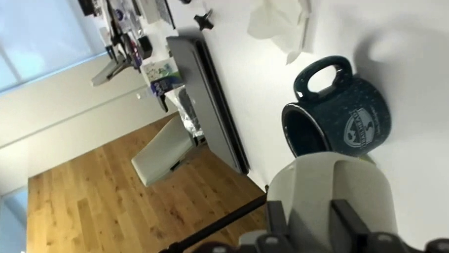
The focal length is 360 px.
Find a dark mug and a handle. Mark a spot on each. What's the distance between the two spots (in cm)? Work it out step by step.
Dark mug: at (337, 120), depth ~ 39.8 cm
Handle: at (337, 61), depth ~ 41.5 cm
Gap across the image ~ 7.0 cm
Depth gap = 41.5 - 39.8 = 1.7 cm
Straight-line distance = sqrt(gap across the image**2 + depth gap**2) = sqrt(7.0**2 + 1.7**2) = 7.2 cm
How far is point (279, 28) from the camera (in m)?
0.52
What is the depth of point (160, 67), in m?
1.21
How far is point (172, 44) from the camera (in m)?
0.99
